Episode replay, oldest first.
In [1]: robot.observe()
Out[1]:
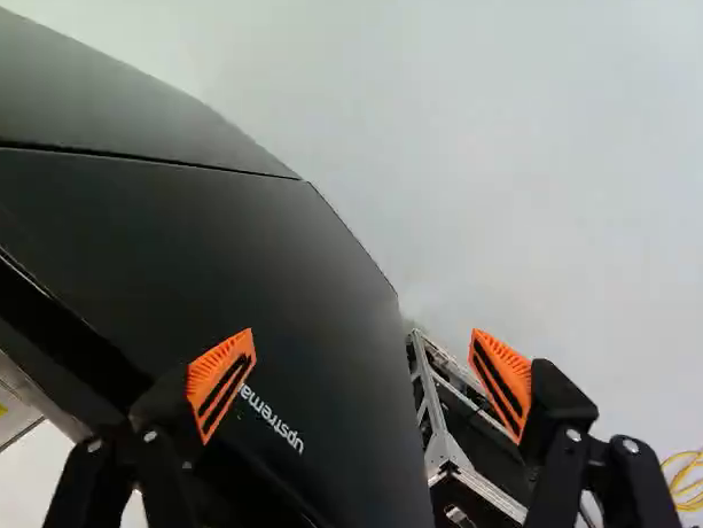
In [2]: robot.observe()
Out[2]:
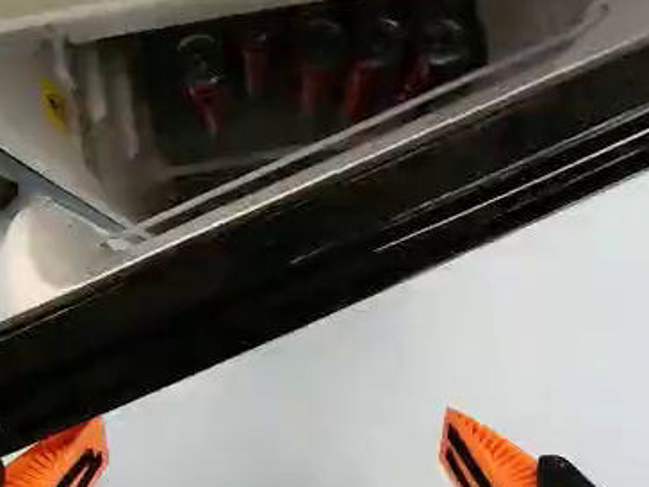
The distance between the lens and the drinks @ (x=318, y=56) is 44 centimeters.
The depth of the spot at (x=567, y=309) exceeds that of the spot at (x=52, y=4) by 85 centimeters.
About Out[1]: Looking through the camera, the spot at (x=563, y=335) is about 90 centimeters away.
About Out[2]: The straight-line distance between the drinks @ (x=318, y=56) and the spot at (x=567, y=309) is 83 centimeters.
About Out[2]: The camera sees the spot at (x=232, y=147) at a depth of 51 centimeters.
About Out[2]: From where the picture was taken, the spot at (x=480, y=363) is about 95 centimeters away.
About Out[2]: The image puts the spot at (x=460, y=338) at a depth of 95 centimeters.
